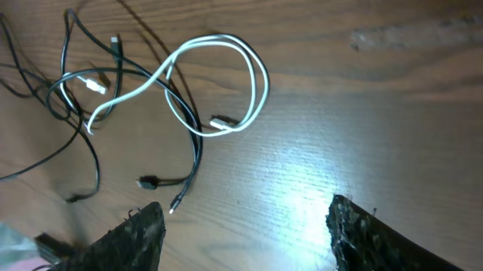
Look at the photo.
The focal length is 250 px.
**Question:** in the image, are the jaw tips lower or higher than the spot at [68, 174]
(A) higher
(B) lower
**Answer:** (B)

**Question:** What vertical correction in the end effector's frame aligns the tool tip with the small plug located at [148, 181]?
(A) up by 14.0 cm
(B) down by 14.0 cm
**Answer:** (B)

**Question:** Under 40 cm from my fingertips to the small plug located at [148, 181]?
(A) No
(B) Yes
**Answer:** (B)

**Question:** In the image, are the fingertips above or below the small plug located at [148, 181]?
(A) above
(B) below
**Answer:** (B)

